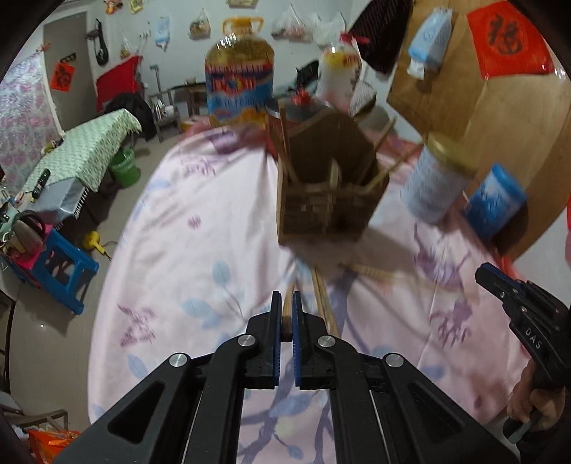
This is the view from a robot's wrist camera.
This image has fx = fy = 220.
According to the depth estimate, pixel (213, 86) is 0.39 m from the camera.
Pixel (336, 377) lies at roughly 0.06 m from the camera.
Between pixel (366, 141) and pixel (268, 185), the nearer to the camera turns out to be pixel (366, 141).
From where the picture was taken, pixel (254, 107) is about 0.44 m away.
